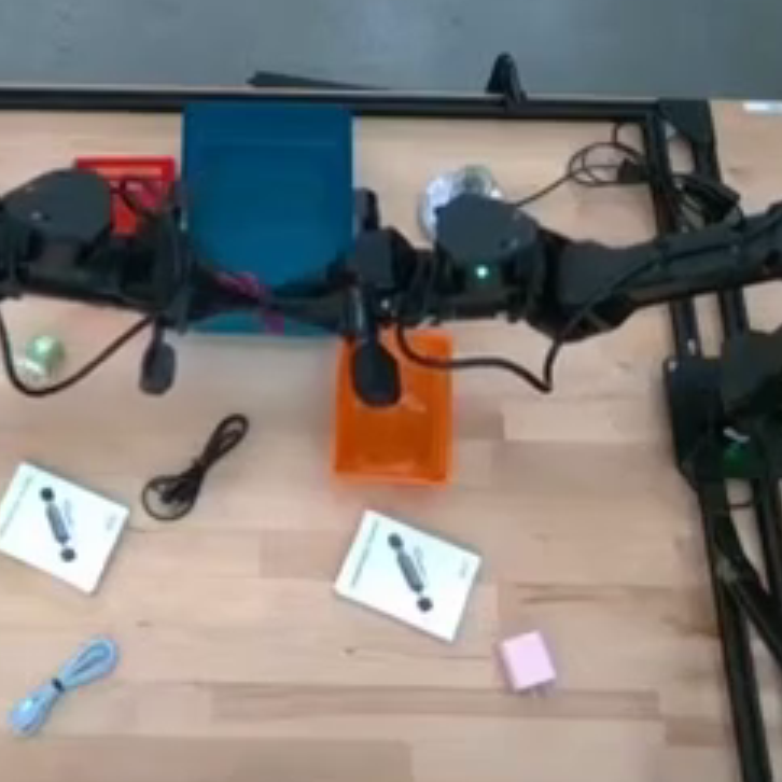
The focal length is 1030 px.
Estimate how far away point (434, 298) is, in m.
0.85
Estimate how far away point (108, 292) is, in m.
0.83
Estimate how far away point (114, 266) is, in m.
0.83
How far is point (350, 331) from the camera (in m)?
0.87
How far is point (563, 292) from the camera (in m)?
0.82
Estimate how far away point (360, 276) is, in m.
0.82
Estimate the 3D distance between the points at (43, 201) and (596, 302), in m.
0.43
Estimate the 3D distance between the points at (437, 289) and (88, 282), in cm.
28.6
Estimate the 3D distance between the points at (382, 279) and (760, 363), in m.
0.36
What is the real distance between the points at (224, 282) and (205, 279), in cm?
1.7
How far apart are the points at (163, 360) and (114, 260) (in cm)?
9.0
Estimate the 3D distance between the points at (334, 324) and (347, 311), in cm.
3.1
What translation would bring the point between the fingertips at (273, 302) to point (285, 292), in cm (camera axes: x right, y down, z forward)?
1.1, -0.9, -0.7
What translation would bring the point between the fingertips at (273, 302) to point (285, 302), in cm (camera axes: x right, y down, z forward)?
1.1, 0.0, -1.2
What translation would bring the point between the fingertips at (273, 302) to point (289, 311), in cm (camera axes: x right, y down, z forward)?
1.4, 0.8, -1.1
